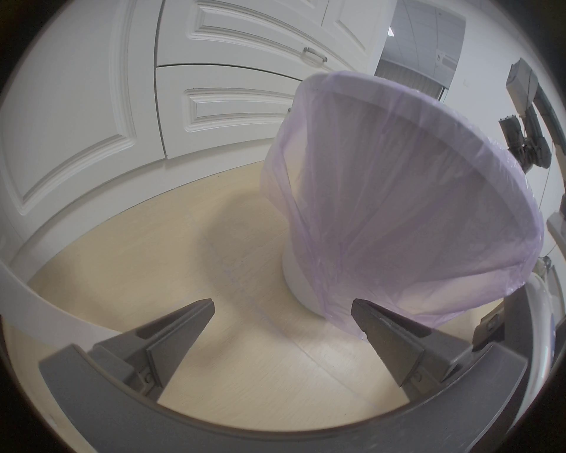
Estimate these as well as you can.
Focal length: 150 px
closer to camera (the surface at <205, 101> vs the surface at <266, 140>)	the surface at <205, 101>
the surface at <153, 142> camera depth	21 cm
d(the surface at <205, 101>, the surface at <221, 167>)	18 cm
far object the surface at <221, 167> vs the surface at <260, 335>	the surface at <221, 167>
